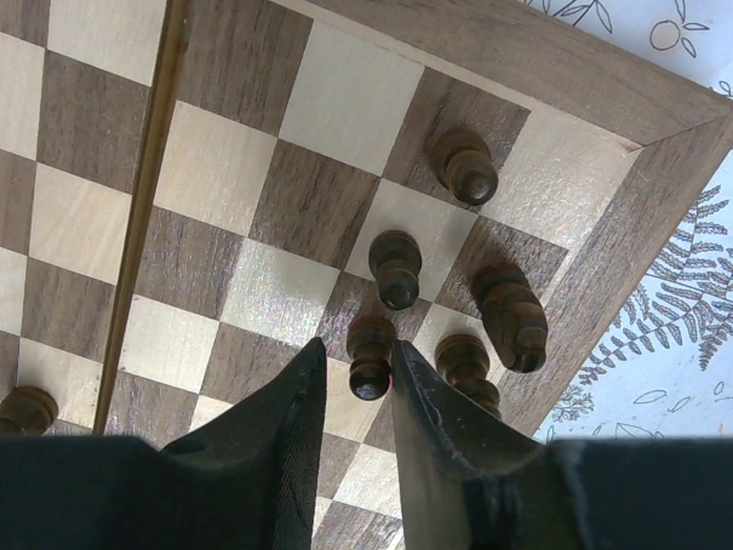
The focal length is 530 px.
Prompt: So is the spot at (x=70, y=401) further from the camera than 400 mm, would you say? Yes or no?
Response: No.

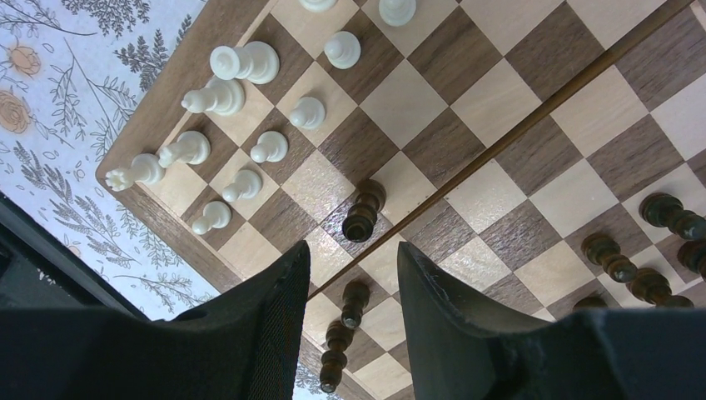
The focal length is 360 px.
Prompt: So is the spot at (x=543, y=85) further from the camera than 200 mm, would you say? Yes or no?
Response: No.

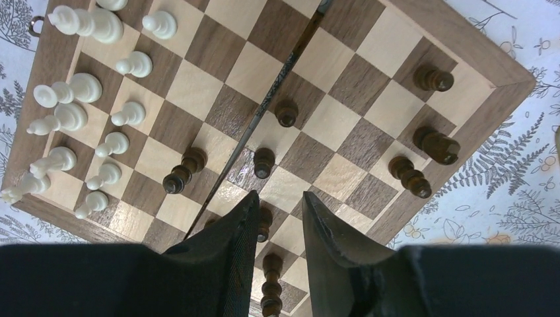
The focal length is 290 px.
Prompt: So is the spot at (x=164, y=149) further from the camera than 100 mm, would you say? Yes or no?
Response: Yes.

